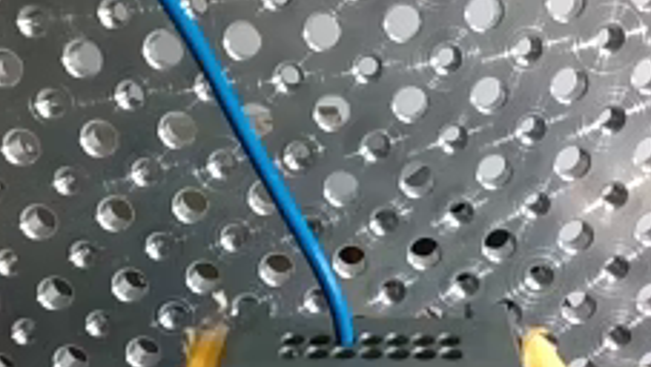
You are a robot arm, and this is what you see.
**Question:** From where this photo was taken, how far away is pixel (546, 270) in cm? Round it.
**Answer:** 23 cm

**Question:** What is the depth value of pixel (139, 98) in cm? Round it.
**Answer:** 22 cm

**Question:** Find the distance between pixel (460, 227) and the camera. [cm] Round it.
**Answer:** 23 cm

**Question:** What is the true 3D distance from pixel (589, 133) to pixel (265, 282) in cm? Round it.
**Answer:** 9 cm

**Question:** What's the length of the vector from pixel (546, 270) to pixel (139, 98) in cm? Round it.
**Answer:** 12 cm

